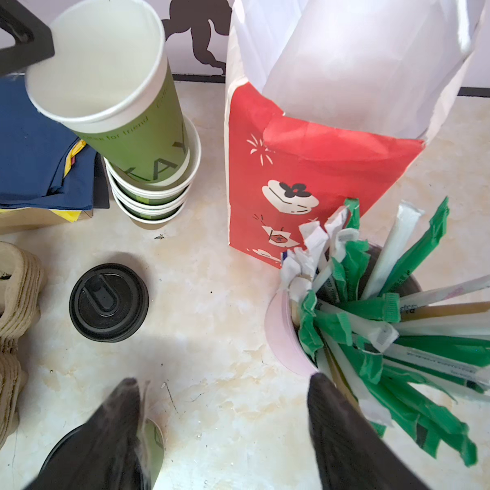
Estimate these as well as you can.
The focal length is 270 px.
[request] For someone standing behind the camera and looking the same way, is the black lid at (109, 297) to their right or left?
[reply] left
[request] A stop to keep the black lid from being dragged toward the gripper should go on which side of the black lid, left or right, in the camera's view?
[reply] right
